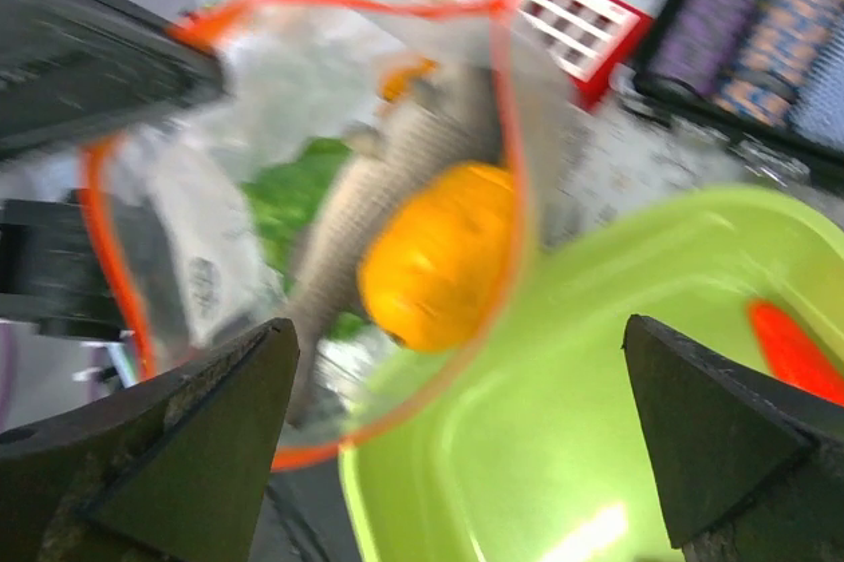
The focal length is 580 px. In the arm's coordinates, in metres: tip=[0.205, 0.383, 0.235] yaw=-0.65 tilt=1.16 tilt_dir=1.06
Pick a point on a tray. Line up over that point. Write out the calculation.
Tray: at (501, 486)
Spot straight below the gripper: (573, 379)
Gap right in the image ≈ -0.047 m
Gap up in the image ≈ -0.064 m
Image right, in the arm's axes = (cos(yaw), sin(yaw)) = (cos(-0.65), sin(-0.65)) = (0.796, -0.605)
Image up, in the arm's axes = (-sin(yaw), cos(yaw)) = (0.605, 0.796)
Move = gap right · image right + gap up · image up = -0.047 · (0.796, -0.605) + (-0.064) · (0.605, 0.796) = (-0.076, -0.023) m
Goal = tip + move = (0.205, 0.383) + (-0.076, -0.023) = (0.129, 0.360) m
Length of the move = √((-0.076)² + (-0.023)²) = 0.079 m
Lined up already (within 0.02 m)? 0.079 ≥ 0.02, so no
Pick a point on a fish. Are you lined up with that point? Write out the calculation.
Fish: at (438, 131)
Spot straight below the gripper: (573, 379)
Gap right in the image ≈ -0.037 m
Gap up in the image ≈ 0.105 m
Image right, in the arm's axes = (cos(yaw), sin(yaw)) = (cos(-0.65), sin(-0.65)) = (0.796, -0.605)
Image up, in the arm's axes = (-sin(yaw), cos(yaw)) = (0.605, 0.796)
Move = gap right · image right + gap up · image up = -0.037 · (0.796, -0.605) + 0.105 · (0.605, 0.796) = (0.034, 0.106) m
Goal = tip + move = (0.205, 0.383) + (0.034, 0.106) = (0.239, 0.489) m
Length of the move = √(0.034² + 0.106²) = 0.111 m
Lined up (within 0.02 m)? 0.111 ≥ 0.02, so no
